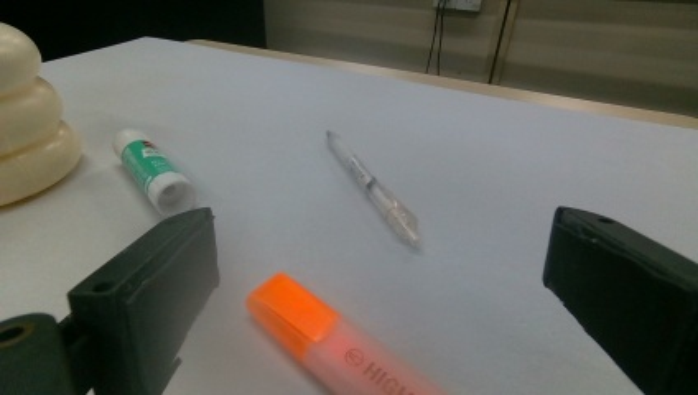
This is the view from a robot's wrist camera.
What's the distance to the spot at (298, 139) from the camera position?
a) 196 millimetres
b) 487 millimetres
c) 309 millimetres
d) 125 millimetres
c) 309 millimetres
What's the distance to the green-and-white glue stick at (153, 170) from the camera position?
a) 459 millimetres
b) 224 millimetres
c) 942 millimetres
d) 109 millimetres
b) 224 millimetres
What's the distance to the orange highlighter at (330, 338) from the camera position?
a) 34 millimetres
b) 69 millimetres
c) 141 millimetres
c) 141 millimetres
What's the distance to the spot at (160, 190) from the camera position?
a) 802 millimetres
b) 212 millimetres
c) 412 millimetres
b) 212 millimetres
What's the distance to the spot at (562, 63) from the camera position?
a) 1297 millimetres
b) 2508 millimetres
a) 1297 millimetres
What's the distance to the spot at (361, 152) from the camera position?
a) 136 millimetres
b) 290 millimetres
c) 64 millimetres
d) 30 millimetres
b) 290 millimetres
